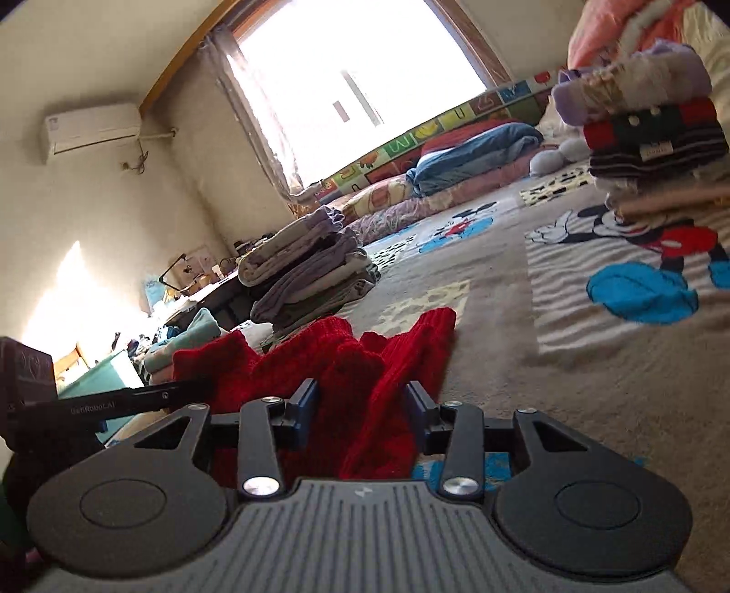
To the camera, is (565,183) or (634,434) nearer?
(634,434)

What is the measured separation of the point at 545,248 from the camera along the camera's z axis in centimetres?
38.1

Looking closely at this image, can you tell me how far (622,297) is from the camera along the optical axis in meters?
0.207

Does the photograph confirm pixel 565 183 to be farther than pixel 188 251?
No

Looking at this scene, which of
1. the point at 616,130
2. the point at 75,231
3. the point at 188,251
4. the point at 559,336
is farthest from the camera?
the point at 188,251

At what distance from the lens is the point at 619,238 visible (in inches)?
11.27

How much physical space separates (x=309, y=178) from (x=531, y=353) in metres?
1.919

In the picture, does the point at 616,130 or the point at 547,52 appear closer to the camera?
the point at 616,130

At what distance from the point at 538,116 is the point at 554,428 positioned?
1782 mm

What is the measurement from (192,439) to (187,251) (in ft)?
8.070

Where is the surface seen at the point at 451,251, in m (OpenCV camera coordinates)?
(0.163, -0.102, 0.589)

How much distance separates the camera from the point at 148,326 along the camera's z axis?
1538 mm

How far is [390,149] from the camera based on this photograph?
1666mm

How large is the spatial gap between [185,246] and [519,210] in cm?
222.6

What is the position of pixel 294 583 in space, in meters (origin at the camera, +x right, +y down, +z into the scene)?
(-0.009, 0.037, 0.034)

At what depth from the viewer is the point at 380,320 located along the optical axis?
47.3 centimetres

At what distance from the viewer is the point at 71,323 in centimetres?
135.8

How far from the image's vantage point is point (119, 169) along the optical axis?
1837 mm

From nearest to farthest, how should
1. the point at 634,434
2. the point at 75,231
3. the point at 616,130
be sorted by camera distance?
the point at 634,434, the point at 616,130, the point at 75,231

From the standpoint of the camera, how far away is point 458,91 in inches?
59.28

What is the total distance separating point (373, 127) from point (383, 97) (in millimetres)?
190

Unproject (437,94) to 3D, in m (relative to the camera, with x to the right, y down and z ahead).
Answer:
(0.421, -1.163, 1.553)

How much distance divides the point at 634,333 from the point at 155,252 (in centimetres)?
239.1
